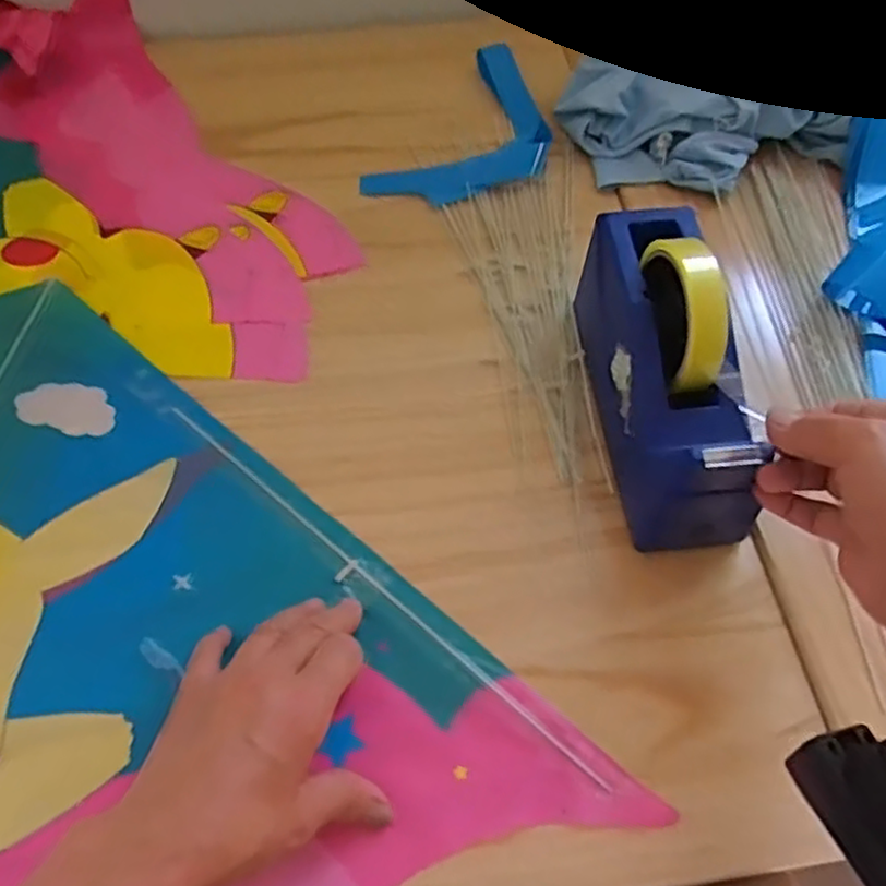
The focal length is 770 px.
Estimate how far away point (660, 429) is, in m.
0.44
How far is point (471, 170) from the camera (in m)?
0.66
